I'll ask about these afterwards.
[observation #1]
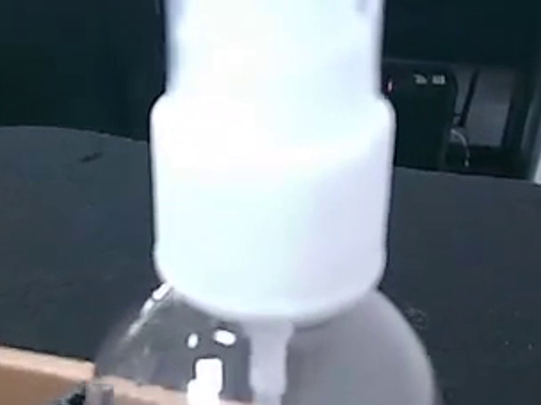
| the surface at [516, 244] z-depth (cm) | 26.8 |
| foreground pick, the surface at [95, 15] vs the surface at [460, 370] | surface at [460, 370] |
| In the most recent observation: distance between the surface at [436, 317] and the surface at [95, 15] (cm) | 38.1 |
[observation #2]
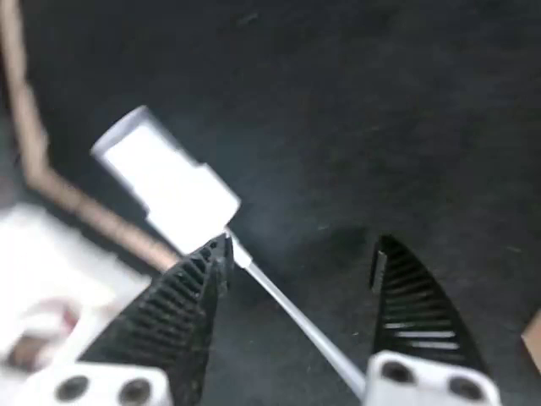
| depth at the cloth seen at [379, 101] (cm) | 10.9 |
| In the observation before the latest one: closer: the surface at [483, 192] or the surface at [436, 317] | surface at [436, 317] |
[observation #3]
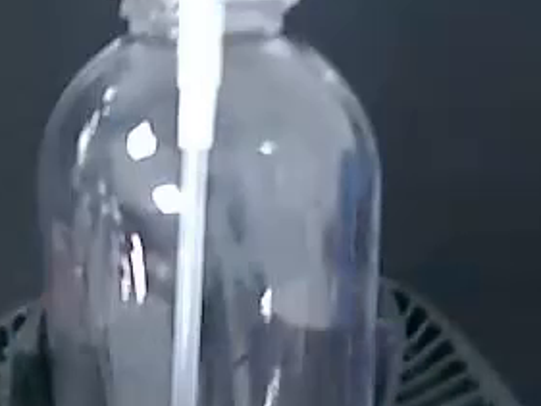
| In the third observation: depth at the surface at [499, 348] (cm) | 21.9 |
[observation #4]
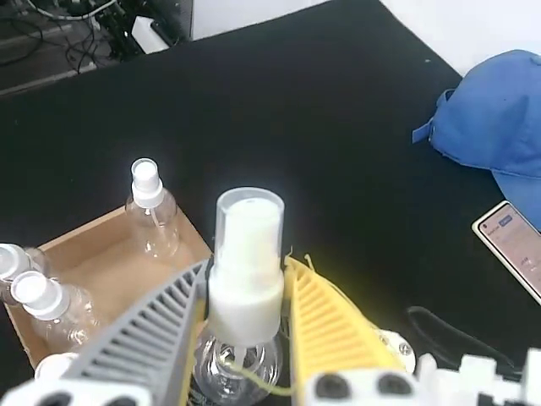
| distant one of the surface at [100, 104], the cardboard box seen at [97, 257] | surface at [100, 104] |
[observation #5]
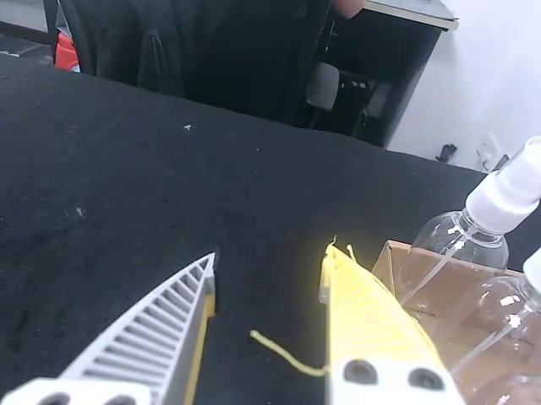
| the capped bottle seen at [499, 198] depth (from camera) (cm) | 15.3 |
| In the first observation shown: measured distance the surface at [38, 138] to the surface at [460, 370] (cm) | 18.4 |
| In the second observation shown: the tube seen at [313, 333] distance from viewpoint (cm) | 15.8 |
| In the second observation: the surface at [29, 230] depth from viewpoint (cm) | 14.6 |
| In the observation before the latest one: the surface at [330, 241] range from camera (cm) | 43.2 |
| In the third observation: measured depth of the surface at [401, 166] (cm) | 23.6 |
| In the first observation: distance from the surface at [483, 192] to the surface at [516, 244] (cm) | 3.2 |
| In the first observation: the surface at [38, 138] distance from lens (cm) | 31.3 |
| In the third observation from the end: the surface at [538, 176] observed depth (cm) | 23.5 |
